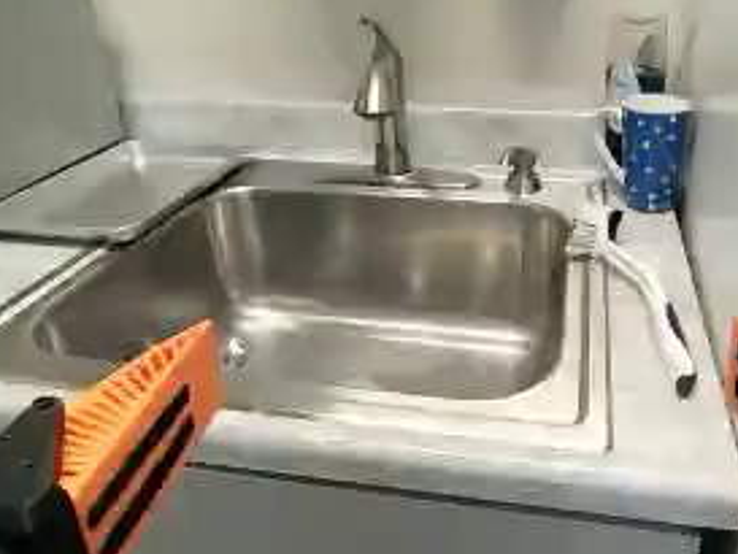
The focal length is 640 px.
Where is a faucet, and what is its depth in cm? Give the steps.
Position in the image: (379, 104)
Edges: (372, 19), (387, 180)
Span in the image = √((387 − 372)² + (180 − 19)²) = 162 px
Physical span ≈ 24.5 cm
Depth = focal length × physical span / span in the image = 640 × 24.5 / 162 = 96.8 cm
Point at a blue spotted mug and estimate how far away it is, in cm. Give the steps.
Position in the image: (650, 122)
Edges: (632, 207), (647, 95)
Span in the image = √((647 − 632)² + (207 − 95)²) = 113 px
Physical span ≈ 14.6 cm
Depth = focal length × physical span / span in the image = 640 × 14.6 / 113 = 82.7 cm
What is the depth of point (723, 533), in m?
0.496
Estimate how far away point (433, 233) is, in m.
0.904
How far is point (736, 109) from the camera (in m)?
0.564
